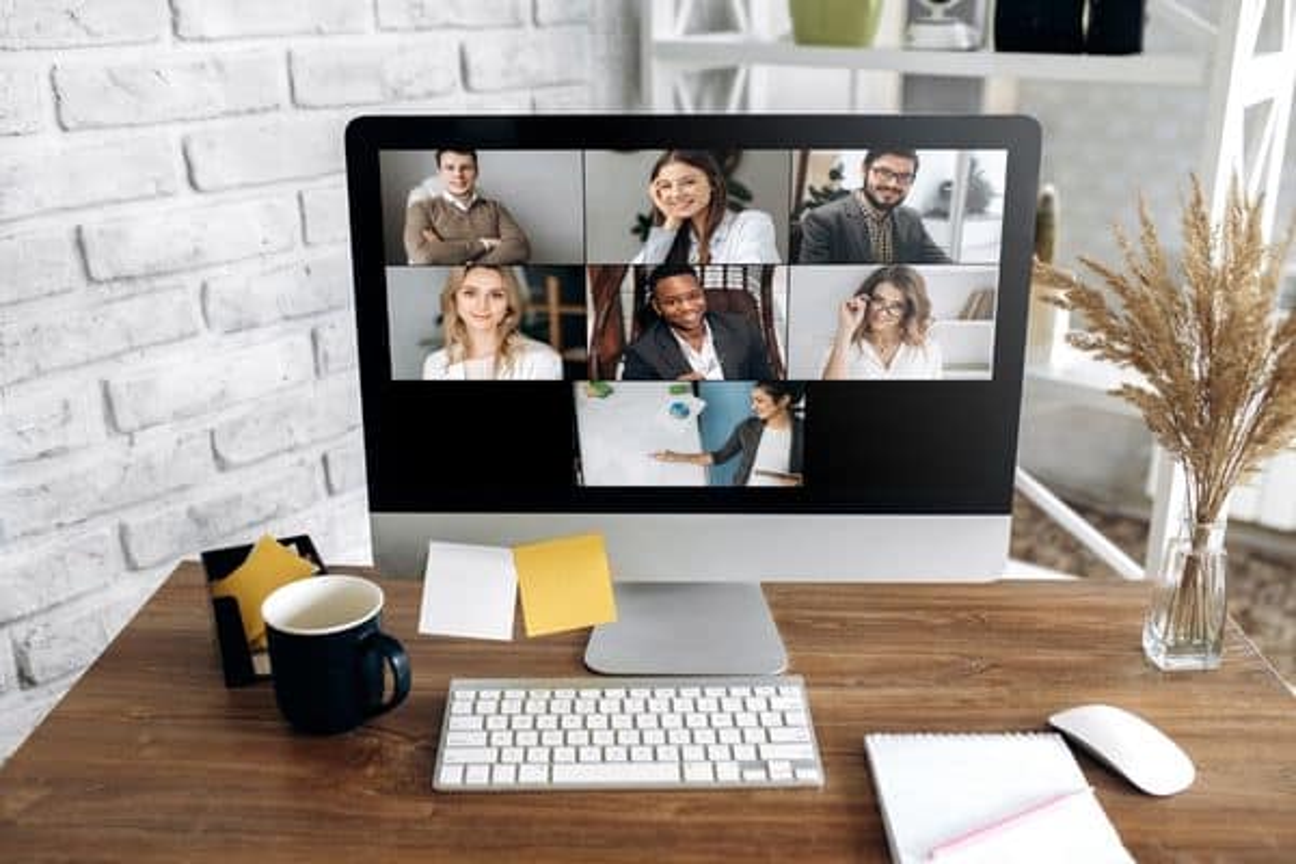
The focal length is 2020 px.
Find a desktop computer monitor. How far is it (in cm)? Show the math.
Pixel: (696, 355)
Edges: (359, 335), (1020, 368)
Apparent size = √((1020 − 359)² + (368 − 335)²) = 662 px
Real size ≈ 51.5 cm
Distance = focal length × real size / apparent size = 2020 × 51.5 / 662 = 157.1 cm
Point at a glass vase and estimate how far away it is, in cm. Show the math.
Pixel: (1189, 601)
Edges: (1178, 670), (1202, 523)
Apparent size = √((1202 − 1178)² + (670 − 523)²) = 149 px
Real size ≈ 11.9 cm
Distance = focal length × real size / apparent size = 2020 × 11.9 / 149 = 161.3 cm
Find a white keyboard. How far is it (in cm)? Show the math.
Pixel: (627, 733)
Edges: (441, 737), (813, 733)
Apparent size = √((813 − 441)² + (737 − 733)²) = 372 px
Real size ≈ 27.6 cm
Distance = focal length × real size / apparent size = 2020 × 27.6 / 372 = 149.9 cm
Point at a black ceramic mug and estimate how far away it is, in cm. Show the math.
Pixel: (331, 653)
Edges: (305, 579), (357, 724)
Apparent size = √((357 − 305)² + (724 − 579)²) = 154 px
Real size ≈ 11.5 cm
Distance = focal length × real size / apparent size = 2020 × 11.5 / 154 = 150.8 cm
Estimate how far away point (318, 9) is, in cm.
202.2
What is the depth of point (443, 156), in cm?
153.5
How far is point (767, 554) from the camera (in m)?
1.621
